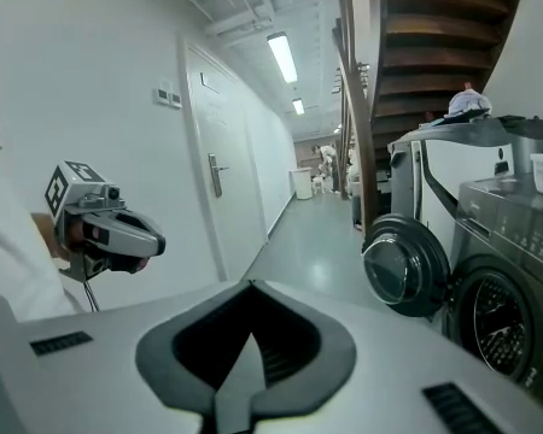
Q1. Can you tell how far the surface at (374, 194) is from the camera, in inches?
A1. Its depth is about 69.3 inches.

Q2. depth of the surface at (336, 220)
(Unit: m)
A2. Roughly 2.830 metres.

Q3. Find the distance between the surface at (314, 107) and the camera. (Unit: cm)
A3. The surface at (314, 107) sits about 382.0 centimetres away.

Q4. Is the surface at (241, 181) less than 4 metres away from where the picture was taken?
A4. yes

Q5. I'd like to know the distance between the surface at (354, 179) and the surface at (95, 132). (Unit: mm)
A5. Close to 2419 millimetres.

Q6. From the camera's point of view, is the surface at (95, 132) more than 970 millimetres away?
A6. no

